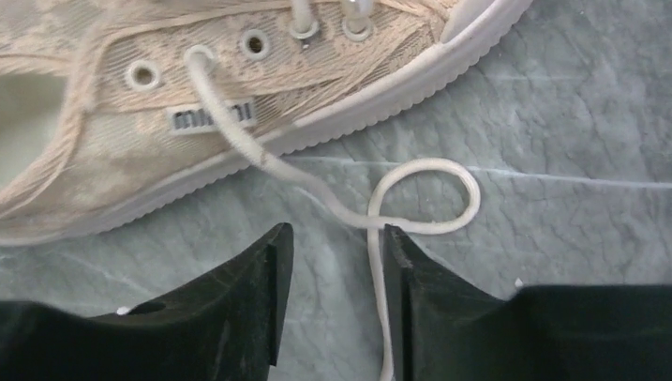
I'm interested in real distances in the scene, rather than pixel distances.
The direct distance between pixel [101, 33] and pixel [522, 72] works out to 6 inches.
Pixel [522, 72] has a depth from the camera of 7 inches.
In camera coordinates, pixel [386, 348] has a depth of 7 inches.
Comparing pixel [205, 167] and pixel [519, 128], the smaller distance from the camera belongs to pixel [205, 167].
